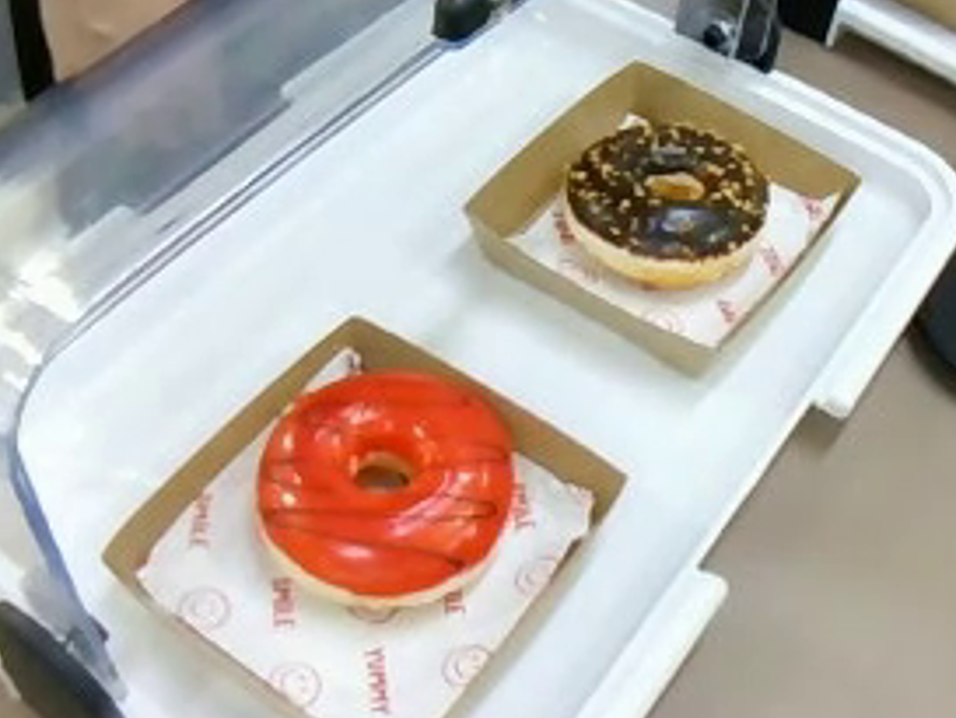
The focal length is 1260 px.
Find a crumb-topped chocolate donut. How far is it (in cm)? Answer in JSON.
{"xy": [667, 201], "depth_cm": 56.4}
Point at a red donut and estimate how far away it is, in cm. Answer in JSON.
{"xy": [386, 467], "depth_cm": 45.7}
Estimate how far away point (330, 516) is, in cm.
43.2
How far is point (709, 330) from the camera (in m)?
0.55
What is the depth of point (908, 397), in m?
0.56
